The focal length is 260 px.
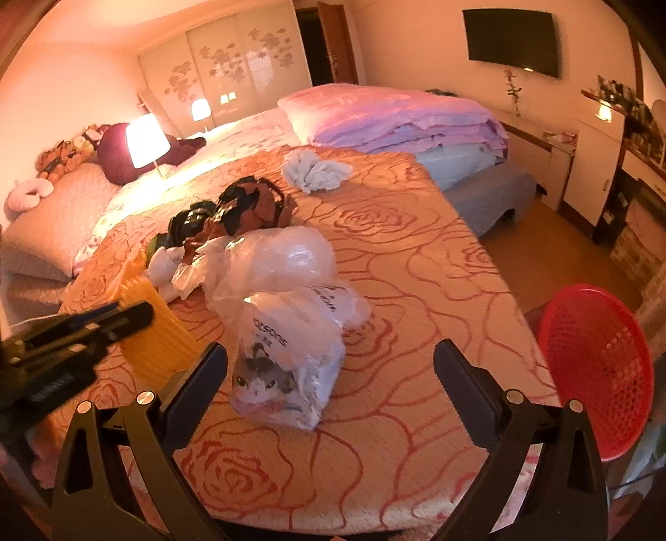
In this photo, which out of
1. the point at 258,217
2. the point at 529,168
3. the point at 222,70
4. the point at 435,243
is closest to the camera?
the point at 258,217

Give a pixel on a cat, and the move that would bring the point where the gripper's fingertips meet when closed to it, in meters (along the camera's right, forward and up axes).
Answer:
(283, 366), offset (-0.022, -0.022, -0.004)

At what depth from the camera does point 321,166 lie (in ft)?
0.939

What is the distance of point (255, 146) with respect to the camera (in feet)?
3.391

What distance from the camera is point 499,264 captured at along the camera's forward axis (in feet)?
2.997

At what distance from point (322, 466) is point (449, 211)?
9.84 inches

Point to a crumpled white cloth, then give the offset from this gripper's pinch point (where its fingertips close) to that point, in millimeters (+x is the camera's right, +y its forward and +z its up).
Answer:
[316,171], offset (-18, 157, 158)

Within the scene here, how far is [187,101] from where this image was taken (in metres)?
2.521

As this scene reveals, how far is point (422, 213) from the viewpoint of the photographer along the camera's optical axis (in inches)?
9.67

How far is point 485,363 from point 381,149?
777mm

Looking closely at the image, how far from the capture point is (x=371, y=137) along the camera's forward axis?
723mm

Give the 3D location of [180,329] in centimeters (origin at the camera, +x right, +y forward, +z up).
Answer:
(-9.8, 14.3, -3.6)

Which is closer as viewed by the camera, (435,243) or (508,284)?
(435,243)

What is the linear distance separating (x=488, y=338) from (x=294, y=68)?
3904mm

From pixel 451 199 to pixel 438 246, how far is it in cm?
74.6

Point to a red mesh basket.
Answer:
(595, 375)

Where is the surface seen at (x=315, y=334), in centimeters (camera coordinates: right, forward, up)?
(-0.7, 11.2, -2.7)

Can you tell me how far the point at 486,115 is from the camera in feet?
2.453

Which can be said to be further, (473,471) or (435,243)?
(435,243)

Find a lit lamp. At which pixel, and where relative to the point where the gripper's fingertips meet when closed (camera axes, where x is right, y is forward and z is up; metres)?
[145, 139], offset (-0.698, 0.548, 0.546)

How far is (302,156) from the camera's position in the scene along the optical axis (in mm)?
290
